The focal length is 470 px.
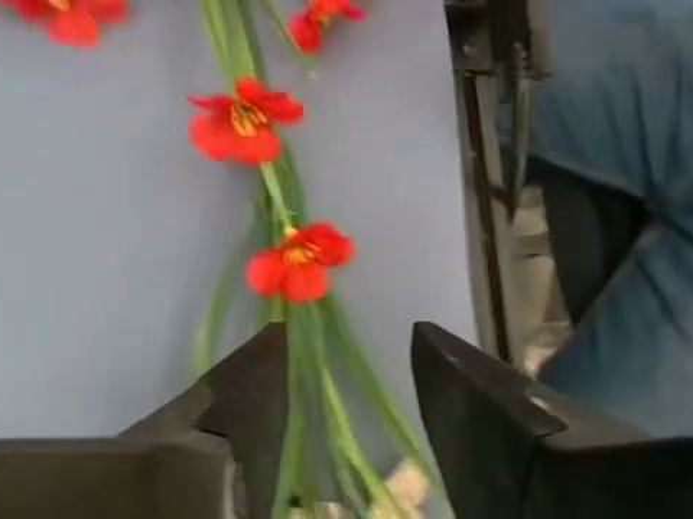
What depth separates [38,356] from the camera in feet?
0.470

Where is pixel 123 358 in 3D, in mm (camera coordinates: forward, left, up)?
(151, 75, -33)

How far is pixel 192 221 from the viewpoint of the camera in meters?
0.164

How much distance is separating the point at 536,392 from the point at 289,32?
6.19 inches

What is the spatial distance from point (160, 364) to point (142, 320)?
0.64 inches

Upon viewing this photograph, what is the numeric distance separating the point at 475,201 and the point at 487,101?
0.041 meters

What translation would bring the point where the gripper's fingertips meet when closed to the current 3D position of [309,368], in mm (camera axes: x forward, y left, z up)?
(49, 14, -17)

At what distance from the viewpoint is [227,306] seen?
16.3 centimetres

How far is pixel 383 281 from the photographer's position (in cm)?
18.1

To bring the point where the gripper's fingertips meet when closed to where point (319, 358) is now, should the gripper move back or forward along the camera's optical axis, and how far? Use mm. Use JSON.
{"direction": "forward", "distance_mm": 49}

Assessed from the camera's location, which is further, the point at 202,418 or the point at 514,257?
the point at 514,257

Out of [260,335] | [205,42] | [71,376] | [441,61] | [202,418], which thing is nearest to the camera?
[202,418]

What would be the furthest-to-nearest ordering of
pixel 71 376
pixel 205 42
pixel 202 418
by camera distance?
pixel 205 42, pixel 71 376, pixel 202 418

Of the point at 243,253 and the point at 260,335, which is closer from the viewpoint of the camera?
the point at 260,335

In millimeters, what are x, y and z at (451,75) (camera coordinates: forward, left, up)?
(200, -43, 77)

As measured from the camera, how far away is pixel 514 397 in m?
0.071

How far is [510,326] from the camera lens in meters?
0.196

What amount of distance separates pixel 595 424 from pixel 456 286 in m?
0.128

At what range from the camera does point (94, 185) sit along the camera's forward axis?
0.510 feet

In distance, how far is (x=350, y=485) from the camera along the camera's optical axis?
0.520ft

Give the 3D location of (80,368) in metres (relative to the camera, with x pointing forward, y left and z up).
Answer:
(0.147, 0.088, -0.036)

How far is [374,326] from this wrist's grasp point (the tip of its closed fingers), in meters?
0.069

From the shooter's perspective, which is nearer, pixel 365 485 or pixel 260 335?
pixel 260 335

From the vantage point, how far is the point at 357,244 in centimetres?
18.0

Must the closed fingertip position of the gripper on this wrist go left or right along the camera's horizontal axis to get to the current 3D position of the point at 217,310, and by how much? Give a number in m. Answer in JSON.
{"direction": "left", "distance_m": 0.047}

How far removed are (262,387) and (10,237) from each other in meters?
0.125

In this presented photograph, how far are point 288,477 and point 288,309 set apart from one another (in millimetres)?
56
